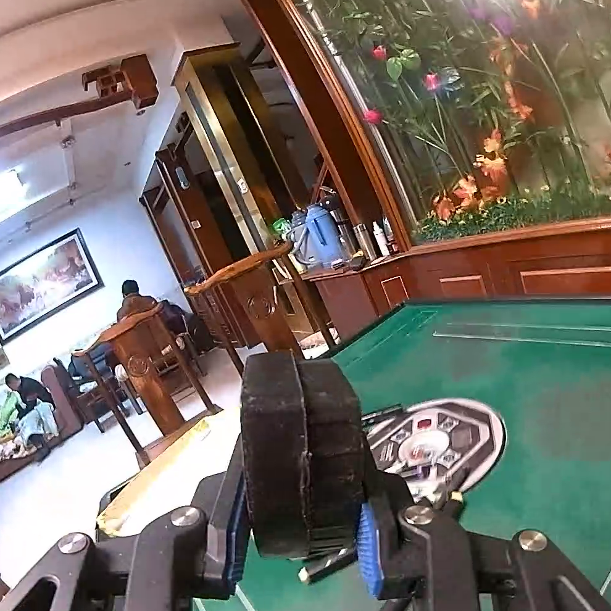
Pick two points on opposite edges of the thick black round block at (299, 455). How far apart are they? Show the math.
Real size: about 3.1 cm
Edges: (243, 460), (369, 450)
Apparent size = sqrt((369 - 243)^2 + (460 - 450)^2) = 126 px
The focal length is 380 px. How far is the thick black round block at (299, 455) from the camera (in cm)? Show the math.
Depth = focal length * real size / apparent size = 380 * 3.1 / 126 = 9.3 cm
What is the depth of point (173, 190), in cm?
378.8
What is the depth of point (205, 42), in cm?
203.8
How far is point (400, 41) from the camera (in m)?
1.109
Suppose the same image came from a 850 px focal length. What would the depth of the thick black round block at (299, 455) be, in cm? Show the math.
Depth = focal length * real size / apparent size = 850 * 3.1 / 126 = 20.9 cm
